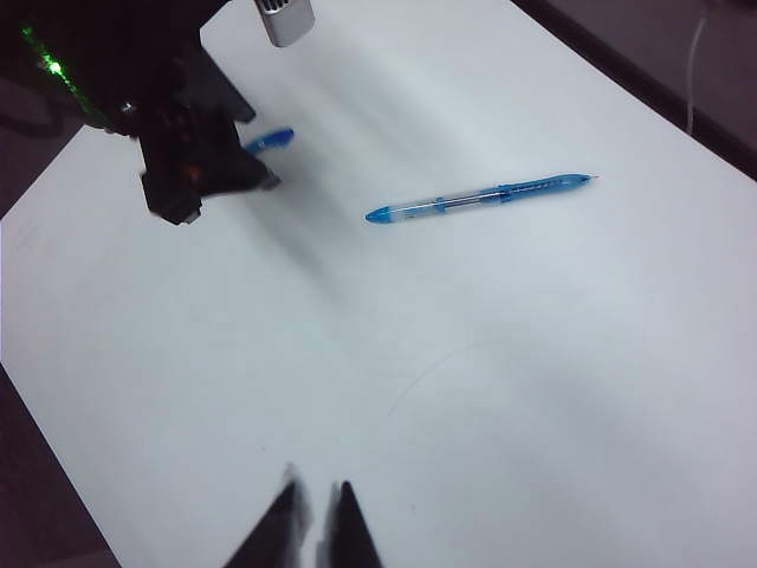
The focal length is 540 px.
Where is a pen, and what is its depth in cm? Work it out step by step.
Location: (473, 197)
Endpoints: (365, 218), (593, 177)
Span in the image = √((593 − 365)² + (218 − 177)²) = 232 px
Physical span ≈ 14.3 cm
Distance = focal length × physical span / span in the image = 540 × 14.3 / 232 = 33.3 cm
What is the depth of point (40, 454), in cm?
100.7
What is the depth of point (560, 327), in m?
0.311
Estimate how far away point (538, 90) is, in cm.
34.2
